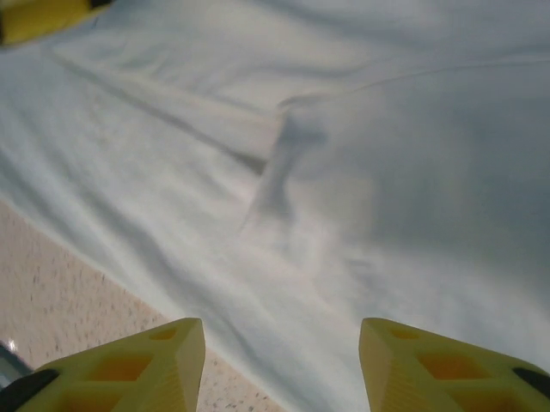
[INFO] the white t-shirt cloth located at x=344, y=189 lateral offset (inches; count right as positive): +1.4
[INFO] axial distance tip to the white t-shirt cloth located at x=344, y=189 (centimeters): 9.9
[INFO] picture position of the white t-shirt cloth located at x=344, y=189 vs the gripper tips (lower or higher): higher
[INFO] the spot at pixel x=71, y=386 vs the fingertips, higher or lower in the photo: lower
